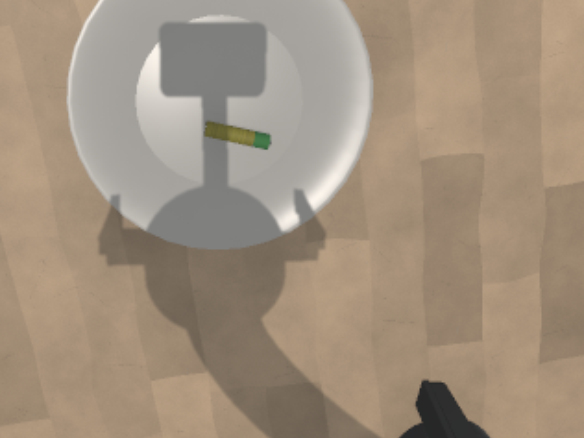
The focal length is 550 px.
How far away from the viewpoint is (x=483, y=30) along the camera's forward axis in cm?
38.4

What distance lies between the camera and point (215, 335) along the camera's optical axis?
16.20 inches

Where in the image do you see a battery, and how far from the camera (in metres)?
[237, 135], 0.357 metres

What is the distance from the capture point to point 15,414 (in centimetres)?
39.9

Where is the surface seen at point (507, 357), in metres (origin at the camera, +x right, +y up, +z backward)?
(0.161, -0.106, -0.463)

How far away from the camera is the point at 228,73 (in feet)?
1.163

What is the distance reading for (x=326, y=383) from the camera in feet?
1.445

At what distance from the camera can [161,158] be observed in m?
0.362

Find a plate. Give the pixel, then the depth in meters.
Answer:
(228,69), 0.354 meters

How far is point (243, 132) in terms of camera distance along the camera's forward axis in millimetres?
358

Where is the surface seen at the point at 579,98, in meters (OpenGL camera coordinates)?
(0.191, 0.083, -0.411)

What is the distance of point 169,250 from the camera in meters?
0.385
